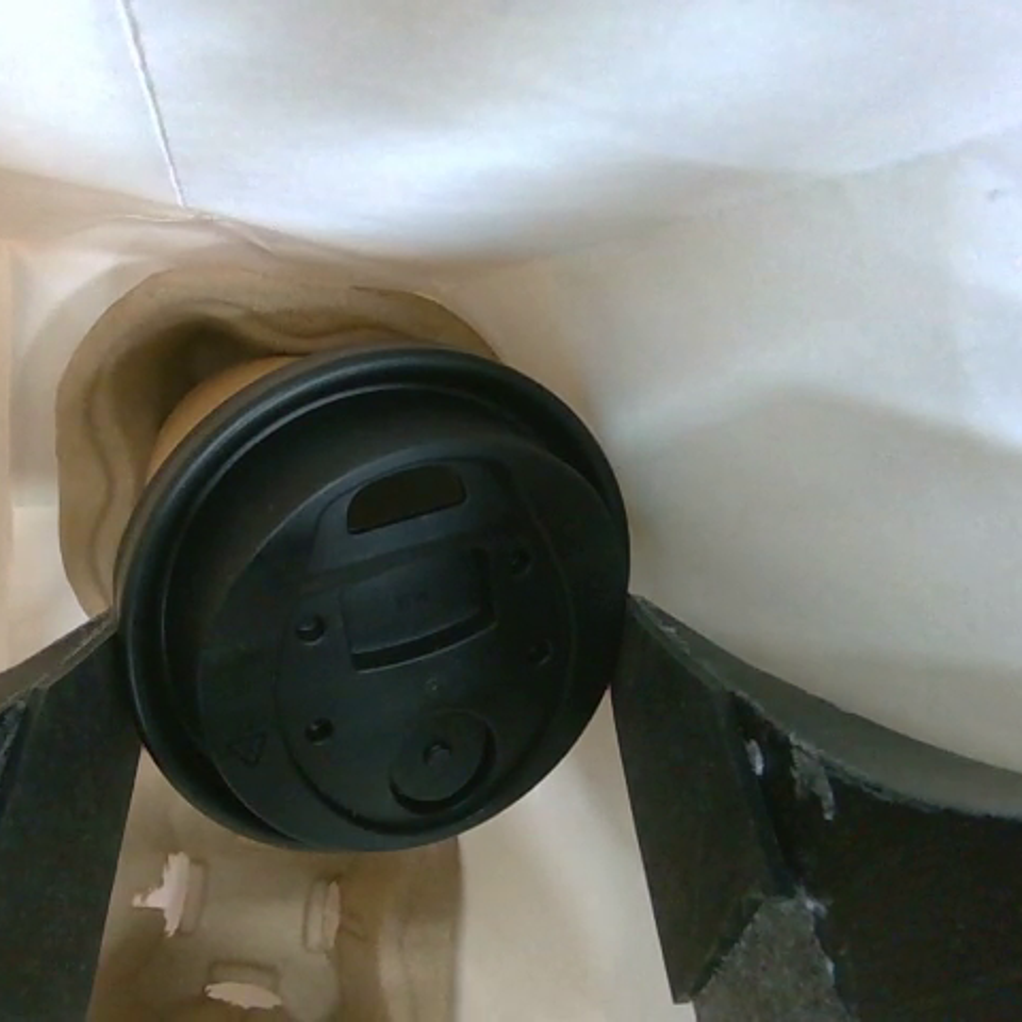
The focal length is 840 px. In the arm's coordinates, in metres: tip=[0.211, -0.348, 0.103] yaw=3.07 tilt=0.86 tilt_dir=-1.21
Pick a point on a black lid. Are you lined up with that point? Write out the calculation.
Black lid: pixel (373, 565)
Spot straight below the gripper: (383, 618)
Error right in the image ≈ 0.013 m
Error up in the image ≈ 0.015 m
Image right, in the arm's axes = (cos(yaw), sin(yaw)) = (cos(3.07), sin(3.07)) = (-0.997, 0.072)
Image up, in the arm's axes = (-sin(yaw), cos(yaw)) = (-0.072, -0.997)
Move = error right × image right + error up × image up = 0.013 × (-0.997, 0.072) + 0.015 × (-0.072, -0.997) = (-0.014, -0.014) m
Goal = tip + move = (0.211, -0.348) + (-0.014, -0.014) = (0.197, -0.362) m
Distance to move = √((-0.014)² + (-0.014)²) = 0.01980 m
Lined up (within 0.02 m)? 0.01980 < 0.02, so yes
